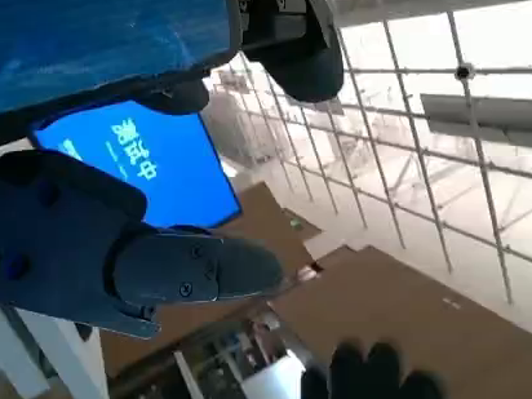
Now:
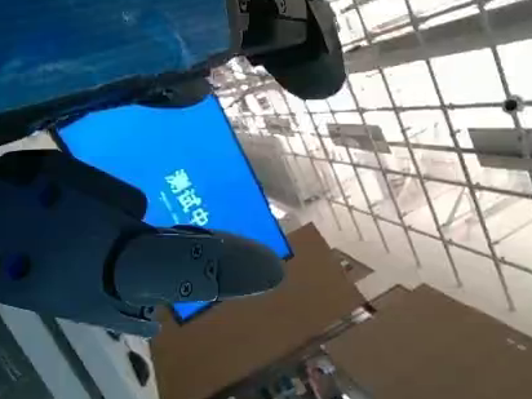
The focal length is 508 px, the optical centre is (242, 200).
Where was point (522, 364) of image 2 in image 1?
[456, 322]
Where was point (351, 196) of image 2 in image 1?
[304, 157]
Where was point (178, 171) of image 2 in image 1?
[127, 121]
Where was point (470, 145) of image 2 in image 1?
[421, 110]
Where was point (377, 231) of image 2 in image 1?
[327, 193]
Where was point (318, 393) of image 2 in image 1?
[263, 347]
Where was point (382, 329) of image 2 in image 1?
[329, 288]
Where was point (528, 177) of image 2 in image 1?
[474, 144]
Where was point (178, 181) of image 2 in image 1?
[126, 131]
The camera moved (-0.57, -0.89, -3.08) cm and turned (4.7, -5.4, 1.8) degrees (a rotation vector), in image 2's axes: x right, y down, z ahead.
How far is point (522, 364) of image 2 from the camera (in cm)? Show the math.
Same point in image 1: (456, 322)
Lens distortion: small
With the camera's turn undone = (456, 322) rotated by (-4.7, 5.4, -1.8) degrees = (526, 366)
Parallax in x = 526 - 522 = 4 px, too small to triangulate
Depth by eye: about 257.2 cm
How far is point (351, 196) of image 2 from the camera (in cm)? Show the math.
Same point in image 1: (304, 157)
Lens distortion: small
With the camera's turn undone = (304, 157) rotated by (-4.7, 5.4, -1.8) degrees = (352, 196)
Parallax in x = 352 - 351 = 1 px, too small to triangulate
Depth by eye: about 513.3 cm
